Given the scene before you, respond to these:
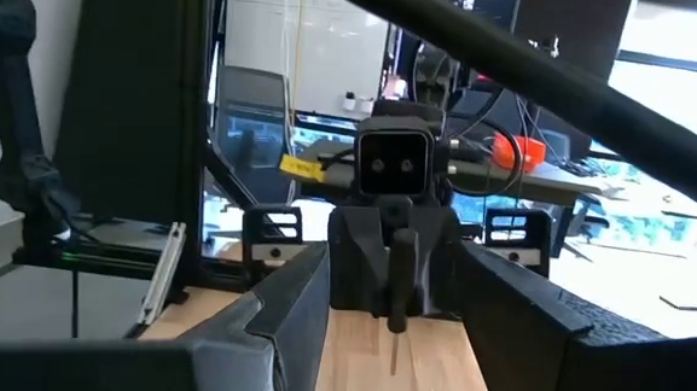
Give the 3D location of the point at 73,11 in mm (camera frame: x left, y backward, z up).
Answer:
(1595, -2263, 1068)

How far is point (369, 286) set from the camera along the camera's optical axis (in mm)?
173

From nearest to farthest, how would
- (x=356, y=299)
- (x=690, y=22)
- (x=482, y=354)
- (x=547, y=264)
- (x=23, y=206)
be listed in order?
(x=482, y=354), (x=356, y=299), (x=547, y=264), (x=23, y=206), (x=690, y=22)

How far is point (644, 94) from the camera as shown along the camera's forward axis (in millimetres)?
3052

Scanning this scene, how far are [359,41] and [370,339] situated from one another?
2.343 metres

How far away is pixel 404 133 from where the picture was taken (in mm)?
236

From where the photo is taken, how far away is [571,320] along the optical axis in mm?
61

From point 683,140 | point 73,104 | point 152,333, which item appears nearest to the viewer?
point 683,140

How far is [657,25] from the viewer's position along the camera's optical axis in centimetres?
293.5

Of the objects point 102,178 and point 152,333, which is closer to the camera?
point 152,333

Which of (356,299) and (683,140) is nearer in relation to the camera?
(683,140)

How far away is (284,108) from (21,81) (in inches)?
75.17

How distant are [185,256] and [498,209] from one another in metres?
0.529

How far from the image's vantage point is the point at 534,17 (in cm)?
302.5

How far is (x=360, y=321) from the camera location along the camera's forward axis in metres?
0.607

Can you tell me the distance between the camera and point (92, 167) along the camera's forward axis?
2.501 metres

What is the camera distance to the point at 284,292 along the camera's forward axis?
7.4 cm

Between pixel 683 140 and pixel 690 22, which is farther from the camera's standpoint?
pixel 690 22

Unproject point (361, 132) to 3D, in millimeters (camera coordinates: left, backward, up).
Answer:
(-8, -239, 39)

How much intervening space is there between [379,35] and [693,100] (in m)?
2.603

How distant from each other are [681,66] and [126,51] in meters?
3.997

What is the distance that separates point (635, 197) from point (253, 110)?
2214mm

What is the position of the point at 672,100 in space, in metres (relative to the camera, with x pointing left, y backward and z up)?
(-2.597, -3.029, 0.761)
